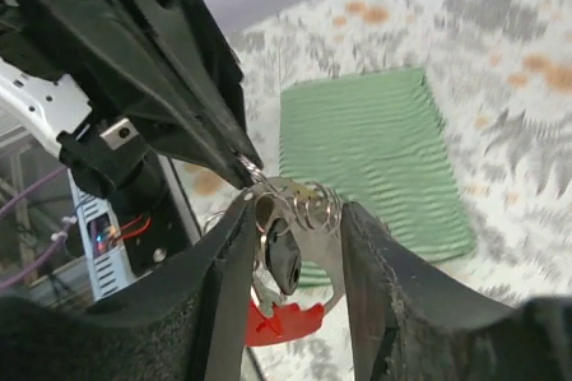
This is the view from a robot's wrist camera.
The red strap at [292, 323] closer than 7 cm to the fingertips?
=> no
